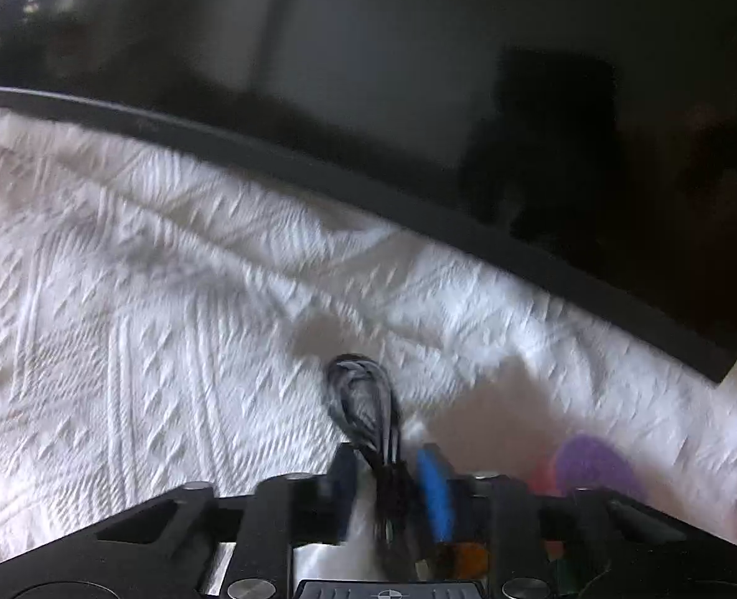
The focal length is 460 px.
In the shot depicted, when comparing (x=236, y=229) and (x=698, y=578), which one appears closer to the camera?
(x=698, y=578)

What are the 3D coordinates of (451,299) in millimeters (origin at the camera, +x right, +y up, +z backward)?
(53, 1, -296)

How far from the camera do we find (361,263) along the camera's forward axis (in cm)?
28.4

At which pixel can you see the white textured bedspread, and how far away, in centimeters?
[75, 318], 18.7 centimeters

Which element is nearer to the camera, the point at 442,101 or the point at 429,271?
the point at 442,101

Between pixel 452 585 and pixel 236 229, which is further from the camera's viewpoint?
pixel 236 229

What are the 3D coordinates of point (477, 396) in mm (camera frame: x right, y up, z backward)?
(59, -52, -244)

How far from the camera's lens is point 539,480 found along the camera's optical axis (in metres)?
0.217

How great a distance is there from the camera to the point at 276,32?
0.671 feet

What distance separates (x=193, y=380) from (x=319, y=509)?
10.8 cm

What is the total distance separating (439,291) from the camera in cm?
29.8

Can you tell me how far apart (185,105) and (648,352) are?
13.83 inches

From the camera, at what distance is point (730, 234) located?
0.560ft

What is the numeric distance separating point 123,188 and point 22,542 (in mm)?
202

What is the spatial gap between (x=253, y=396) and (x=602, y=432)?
8.07 inches

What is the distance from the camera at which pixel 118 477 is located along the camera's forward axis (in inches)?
5.94

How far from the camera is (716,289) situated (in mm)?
185

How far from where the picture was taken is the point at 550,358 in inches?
11.13
